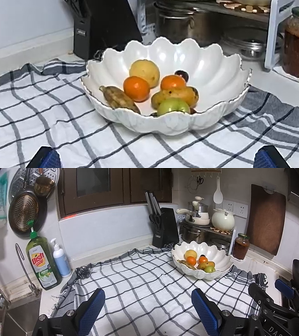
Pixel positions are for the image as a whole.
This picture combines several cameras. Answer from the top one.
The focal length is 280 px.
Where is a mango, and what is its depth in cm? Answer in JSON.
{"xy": [179, 94], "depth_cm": 43.5}
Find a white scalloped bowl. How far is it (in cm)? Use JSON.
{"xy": [211, 68], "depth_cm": 55.4}
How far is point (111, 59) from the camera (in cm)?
55.3
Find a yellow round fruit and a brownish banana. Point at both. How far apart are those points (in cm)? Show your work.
Yellow round fruit: at (144, 72), depth: about 50.7 cm
Brownish banana: at (119, 97), depth: about 44.1 cm
Gap across the image: about 5.5 cm
Depth gap = 50.7 - 44.1 = 6.6 cm
Distance = sqrt(gap across the image^2 + depth gap^2) = sqrt(5.5^2 + 6.6^2) = 8.6 cm
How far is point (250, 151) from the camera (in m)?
0.378
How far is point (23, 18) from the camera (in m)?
0.638
